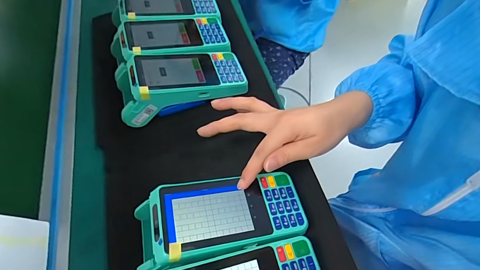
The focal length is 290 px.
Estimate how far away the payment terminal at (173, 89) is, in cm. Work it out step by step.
Edge pixels: (121, 116), (246, 77)
Actual size ≈ 18.0 cm
Apparent size = √((246 - 121)² + (116 - 77)²) = 131 px
Distance from the camera = focal length · actual size / apparent size = 290 · 18.0 / 131 = 39.8 cm
